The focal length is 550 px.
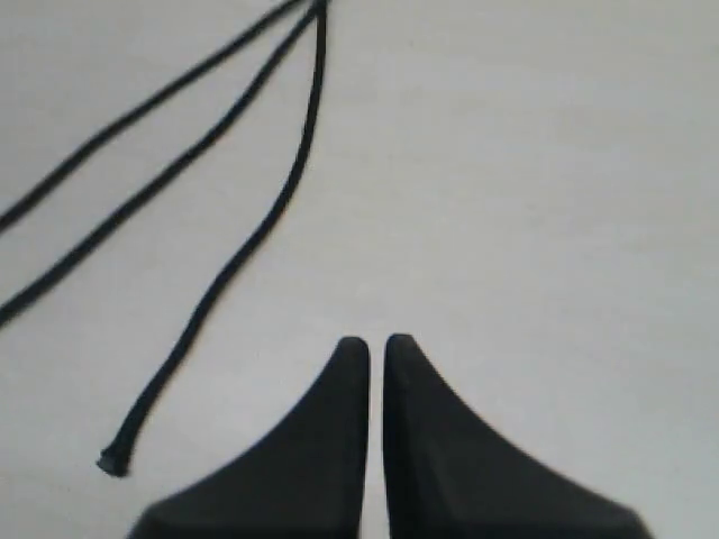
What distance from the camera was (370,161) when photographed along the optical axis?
0.343 meters

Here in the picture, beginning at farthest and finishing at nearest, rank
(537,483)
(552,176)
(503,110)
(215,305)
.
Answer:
(503,110)
(552,176)
(215,305)
(537,483)

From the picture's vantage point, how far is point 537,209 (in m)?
0.315

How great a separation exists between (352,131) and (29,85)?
24.4 centimetres

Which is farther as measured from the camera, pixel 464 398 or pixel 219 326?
pixel 219 326

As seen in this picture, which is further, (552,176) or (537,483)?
(552,176)

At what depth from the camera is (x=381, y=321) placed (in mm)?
287

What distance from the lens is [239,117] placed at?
372 millimetres

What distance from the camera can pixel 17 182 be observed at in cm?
35.8

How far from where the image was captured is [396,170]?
0.338 metres

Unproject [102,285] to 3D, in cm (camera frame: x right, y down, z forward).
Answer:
(-14.3, 2.1, 31.2)

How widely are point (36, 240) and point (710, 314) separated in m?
0.370

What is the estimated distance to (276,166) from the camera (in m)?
0.347

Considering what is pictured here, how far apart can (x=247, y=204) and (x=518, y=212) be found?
159 millimetres

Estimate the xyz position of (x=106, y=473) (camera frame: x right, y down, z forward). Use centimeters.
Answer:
(-11.7, 10.4, 25.9)

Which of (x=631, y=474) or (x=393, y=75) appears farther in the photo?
(x=393, y=75)

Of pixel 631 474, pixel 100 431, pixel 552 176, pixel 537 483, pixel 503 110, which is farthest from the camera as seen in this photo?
pixel 503 110

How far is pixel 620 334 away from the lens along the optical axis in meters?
0.273

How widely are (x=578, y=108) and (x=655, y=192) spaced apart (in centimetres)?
7.5

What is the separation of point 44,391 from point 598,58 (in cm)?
38.8

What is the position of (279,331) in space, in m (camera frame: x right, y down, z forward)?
(-0.041, 0.043, 0.288)

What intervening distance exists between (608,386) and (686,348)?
0.044 metres

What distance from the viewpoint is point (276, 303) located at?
297 millimetres
